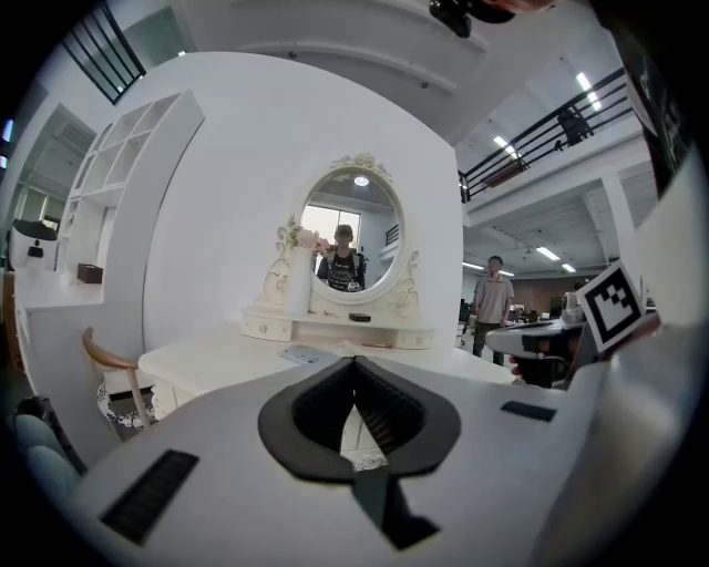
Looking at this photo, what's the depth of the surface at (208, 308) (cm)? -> Looks like 56.7 centimeters.
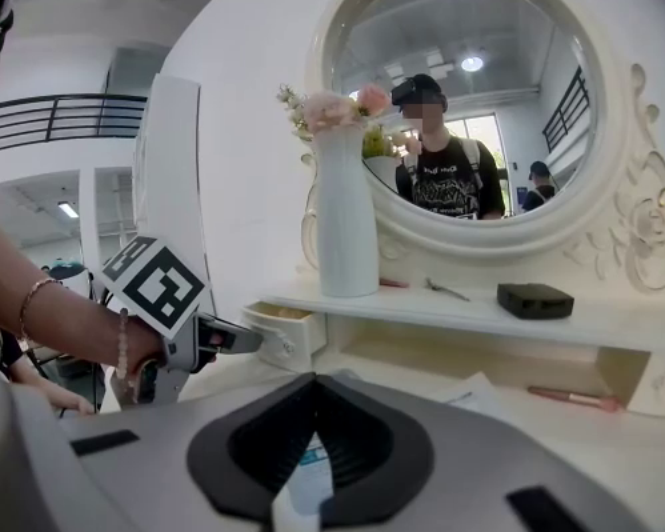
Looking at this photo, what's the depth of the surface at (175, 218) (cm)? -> Looks like 74.9 centimeters.
